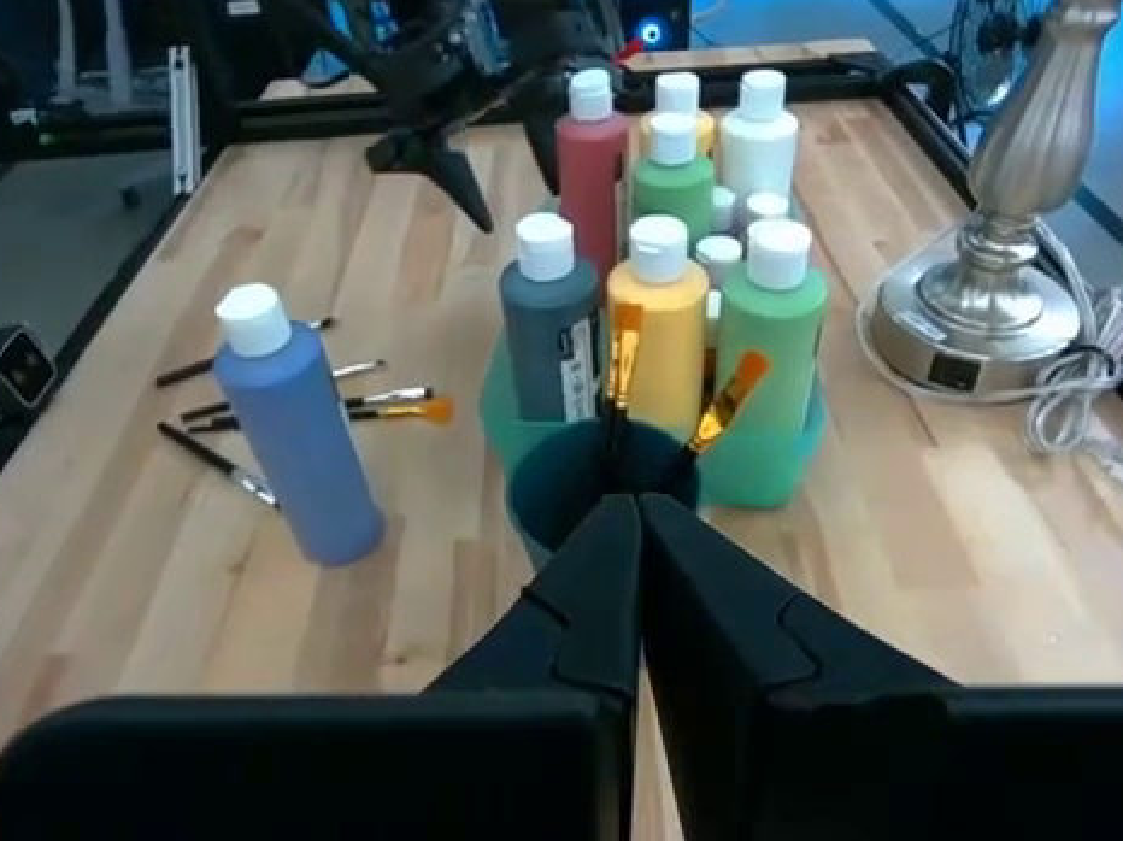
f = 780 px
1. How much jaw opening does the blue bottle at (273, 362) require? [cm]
4.5 centimetres
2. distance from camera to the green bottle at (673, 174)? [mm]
467 millimetres
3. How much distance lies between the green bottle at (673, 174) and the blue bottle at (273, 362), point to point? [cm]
25.6 centimetres
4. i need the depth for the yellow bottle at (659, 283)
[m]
0.368 metres
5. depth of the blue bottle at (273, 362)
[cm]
34.6 centimetres
